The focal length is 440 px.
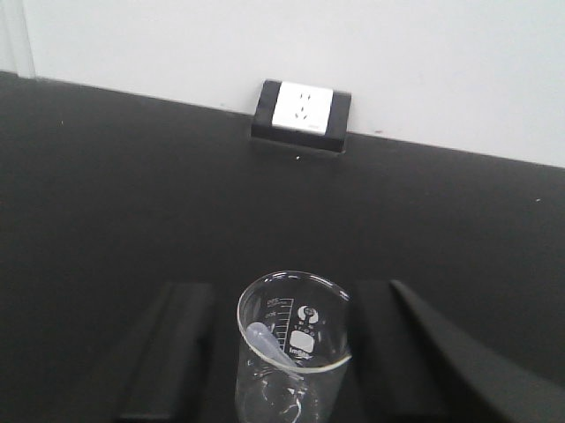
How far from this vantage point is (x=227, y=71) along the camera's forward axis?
71.6 cm

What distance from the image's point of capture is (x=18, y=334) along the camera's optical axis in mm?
337

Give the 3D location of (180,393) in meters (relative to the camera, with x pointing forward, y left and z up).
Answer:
(0.076, 0.018, -0.034)

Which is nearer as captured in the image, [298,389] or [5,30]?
[298,389]

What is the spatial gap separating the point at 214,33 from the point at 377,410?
0.684 meters

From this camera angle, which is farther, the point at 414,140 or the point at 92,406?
the point at 414,140

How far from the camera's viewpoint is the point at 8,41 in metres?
0.747

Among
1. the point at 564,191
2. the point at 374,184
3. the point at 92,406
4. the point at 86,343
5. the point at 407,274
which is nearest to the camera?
the point at 92,406

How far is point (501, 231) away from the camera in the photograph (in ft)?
1.754

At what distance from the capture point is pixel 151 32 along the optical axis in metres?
0.702

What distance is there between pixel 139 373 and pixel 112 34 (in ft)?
2.447

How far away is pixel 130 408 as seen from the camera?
0.226ft

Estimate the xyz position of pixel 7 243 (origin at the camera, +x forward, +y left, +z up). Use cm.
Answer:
(41.8, 26.1, -4.4)

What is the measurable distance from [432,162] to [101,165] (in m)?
0.473

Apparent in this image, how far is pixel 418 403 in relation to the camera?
0.244 ft

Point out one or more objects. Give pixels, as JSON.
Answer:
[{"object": "transparent chemical", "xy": [292, 352]}]

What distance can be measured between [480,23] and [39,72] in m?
0.722

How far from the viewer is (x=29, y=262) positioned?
402mm
